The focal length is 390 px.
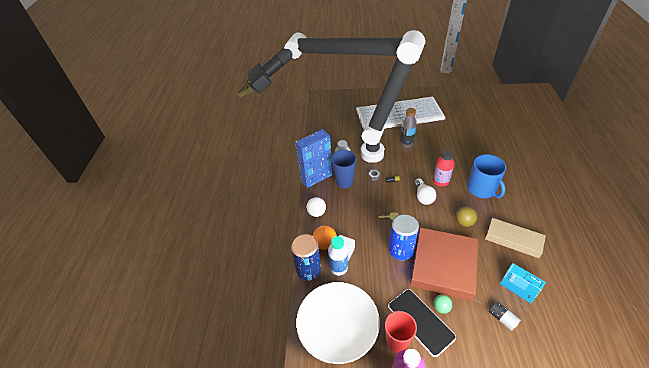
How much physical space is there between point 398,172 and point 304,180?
302 mm

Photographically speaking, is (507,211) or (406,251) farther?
(507,211)

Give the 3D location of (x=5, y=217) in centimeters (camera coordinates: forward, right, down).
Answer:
(218.4, -180.8, 18.9)

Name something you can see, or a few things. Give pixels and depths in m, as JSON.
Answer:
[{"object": "ball", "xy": [466, 216], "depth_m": 1.046}, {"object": "bowl", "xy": [337, 323], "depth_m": 0.915}, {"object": "can", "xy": [403, 237], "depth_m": 0.940}, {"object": "phone", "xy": [426, 323], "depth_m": 0.899}]

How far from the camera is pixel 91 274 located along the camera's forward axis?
190.0 centimetres

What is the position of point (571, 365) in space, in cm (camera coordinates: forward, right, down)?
(82.9, 53.2, 39.0)

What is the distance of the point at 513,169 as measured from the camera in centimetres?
122.1

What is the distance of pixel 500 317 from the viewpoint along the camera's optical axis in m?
0.883

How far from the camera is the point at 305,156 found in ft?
3.667

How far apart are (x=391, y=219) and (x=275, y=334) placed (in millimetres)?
864

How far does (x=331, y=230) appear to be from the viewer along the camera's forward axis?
1.032 metres

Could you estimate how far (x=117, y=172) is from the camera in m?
2.378

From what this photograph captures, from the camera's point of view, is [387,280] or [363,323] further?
[387,280]

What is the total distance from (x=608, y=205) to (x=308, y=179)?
873 mm

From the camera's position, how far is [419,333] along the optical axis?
88.5cm

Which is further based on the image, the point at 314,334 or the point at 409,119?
the point at 409,119

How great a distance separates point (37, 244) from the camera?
6.709 ft

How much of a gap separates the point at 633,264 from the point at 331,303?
2.534 ft
